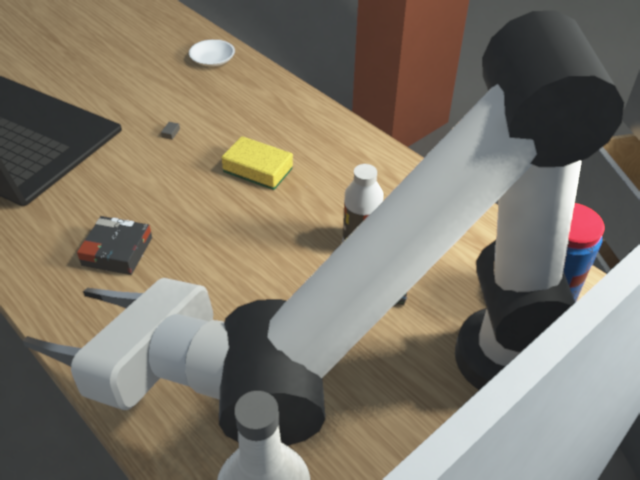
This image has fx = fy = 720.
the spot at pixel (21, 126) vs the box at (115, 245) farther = the spot at pixel (21, 126)
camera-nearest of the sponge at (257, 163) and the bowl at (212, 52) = the sponge
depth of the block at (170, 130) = 118.9 centimeters
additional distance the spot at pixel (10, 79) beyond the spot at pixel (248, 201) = 19.7 centimeters
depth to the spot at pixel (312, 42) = 289.6 centimeters
